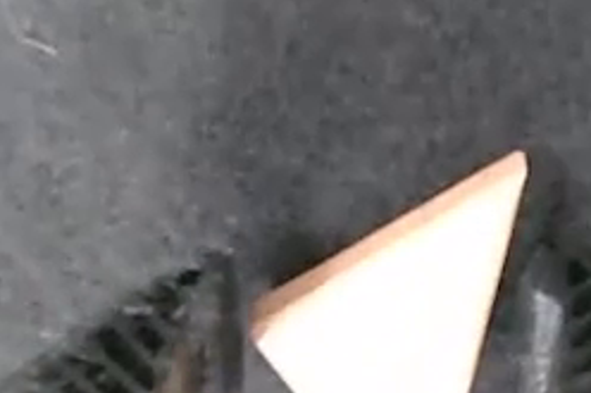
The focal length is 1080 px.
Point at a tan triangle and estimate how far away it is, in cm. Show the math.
Pixel: (375, 332)
Edge pixels: (263, 300), (477, 356)
Apparent size = √((477 − 263)² + (356 − 300)²) = 221 px
Actual size ≈ 2.5 cm
Depth = focal length × actual size / apparent size = 1080 × 2.5 / 221 = 12.2 cm
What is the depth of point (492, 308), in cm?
12.2
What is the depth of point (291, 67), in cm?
11.6
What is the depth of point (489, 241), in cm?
11.4
